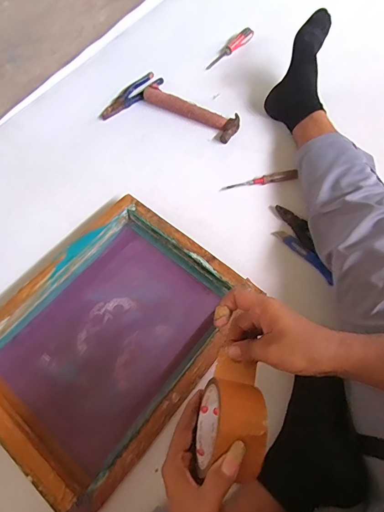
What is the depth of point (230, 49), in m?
0.972
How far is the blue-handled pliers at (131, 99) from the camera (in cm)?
91.9
